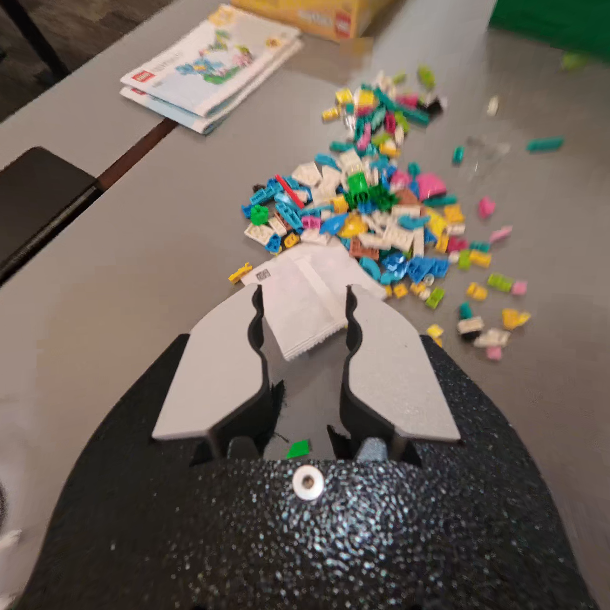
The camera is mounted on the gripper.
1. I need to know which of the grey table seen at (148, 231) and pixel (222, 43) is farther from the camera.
pixel (222, 43)
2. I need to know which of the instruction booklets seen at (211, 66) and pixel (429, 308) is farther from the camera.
the instruction booklets seen at (211, 66)
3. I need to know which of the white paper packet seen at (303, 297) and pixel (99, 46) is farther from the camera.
pixel (99, 46)
